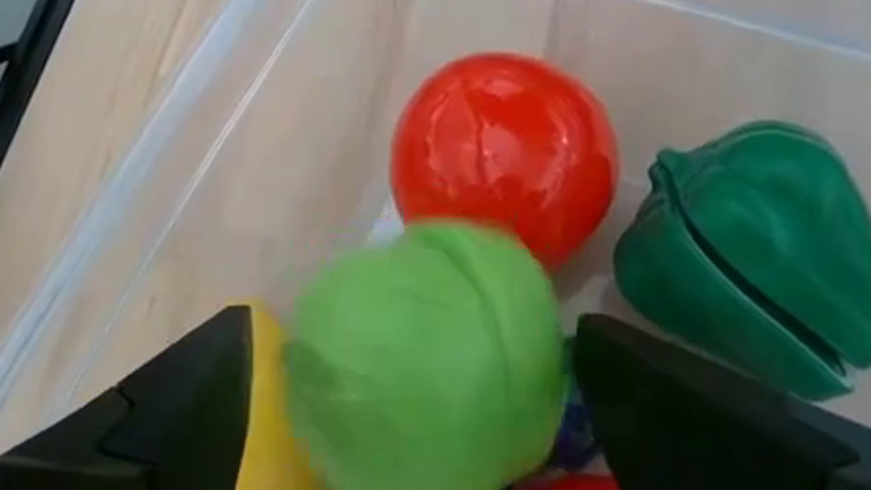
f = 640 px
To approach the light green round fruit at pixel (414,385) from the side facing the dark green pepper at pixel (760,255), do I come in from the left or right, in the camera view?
Right
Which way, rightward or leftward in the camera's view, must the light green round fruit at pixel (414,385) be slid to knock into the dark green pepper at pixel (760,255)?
Rightward
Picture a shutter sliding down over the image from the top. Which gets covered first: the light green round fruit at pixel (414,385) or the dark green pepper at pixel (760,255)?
The dark green pepper
